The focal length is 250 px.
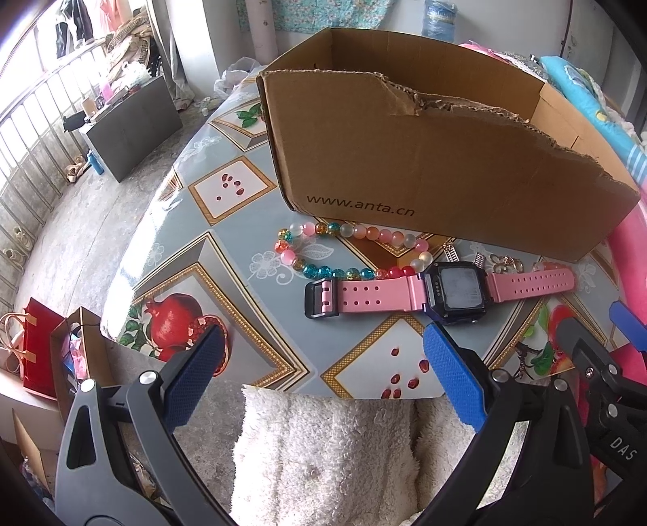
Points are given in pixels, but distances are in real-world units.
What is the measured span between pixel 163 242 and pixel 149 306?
0.192 ft

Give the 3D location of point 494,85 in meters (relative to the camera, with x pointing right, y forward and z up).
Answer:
(0.236, 0.222, 0.239)

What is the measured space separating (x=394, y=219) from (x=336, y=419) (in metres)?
0.142

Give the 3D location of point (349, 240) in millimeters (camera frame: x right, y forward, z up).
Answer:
(17, 180, 13)

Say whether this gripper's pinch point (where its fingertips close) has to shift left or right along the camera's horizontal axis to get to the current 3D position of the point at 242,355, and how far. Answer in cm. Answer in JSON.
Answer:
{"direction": "left", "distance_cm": 5.1}

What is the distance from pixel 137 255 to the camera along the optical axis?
0.589 ft

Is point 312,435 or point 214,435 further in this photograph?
point 214,435

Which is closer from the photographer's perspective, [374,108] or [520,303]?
[374,108]

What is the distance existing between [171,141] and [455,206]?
1.544 m

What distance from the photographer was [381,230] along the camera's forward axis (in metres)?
0.174

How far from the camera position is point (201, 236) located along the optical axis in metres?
0.185

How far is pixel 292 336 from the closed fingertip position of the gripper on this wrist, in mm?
28

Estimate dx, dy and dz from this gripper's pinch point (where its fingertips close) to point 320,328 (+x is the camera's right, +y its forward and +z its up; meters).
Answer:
(-0.002, 0.017, -0.008)

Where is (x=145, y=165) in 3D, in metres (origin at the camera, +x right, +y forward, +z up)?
(-1.002, 1.051, 0.515)

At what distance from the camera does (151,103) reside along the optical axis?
0.927 m

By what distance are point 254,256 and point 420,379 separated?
13.9 cm

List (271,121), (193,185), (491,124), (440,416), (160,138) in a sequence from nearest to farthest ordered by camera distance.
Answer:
(491,124) < (271,121) < (440,416) < (193,185) < (160,138)

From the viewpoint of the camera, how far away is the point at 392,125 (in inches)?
4.34

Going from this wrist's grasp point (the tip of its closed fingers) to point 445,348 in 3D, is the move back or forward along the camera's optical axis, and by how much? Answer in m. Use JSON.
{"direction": "back", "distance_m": 0.044}

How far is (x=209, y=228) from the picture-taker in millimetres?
189

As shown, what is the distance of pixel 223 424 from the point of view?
50.6 cm

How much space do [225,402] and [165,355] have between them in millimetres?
534

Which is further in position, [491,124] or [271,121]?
[271,121]

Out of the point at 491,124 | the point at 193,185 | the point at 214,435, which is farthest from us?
the point at 214,435

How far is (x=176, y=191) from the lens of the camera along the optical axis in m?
0.215

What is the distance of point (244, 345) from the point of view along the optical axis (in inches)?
5.61

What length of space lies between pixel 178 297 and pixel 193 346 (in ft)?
0.303
